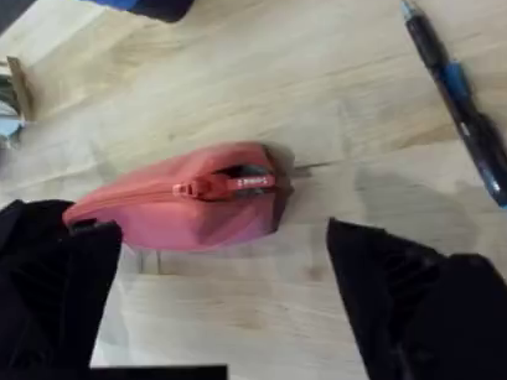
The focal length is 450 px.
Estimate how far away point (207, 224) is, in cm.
34.3
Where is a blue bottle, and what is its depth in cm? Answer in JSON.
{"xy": [159, 0], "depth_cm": 41.8}
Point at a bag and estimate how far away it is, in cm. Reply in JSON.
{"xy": [200, 202], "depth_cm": 32.3}
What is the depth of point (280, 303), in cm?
38.2
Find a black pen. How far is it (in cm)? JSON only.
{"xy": [479, 134], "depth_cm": 26.1}
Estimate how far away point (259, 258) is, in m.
0.397
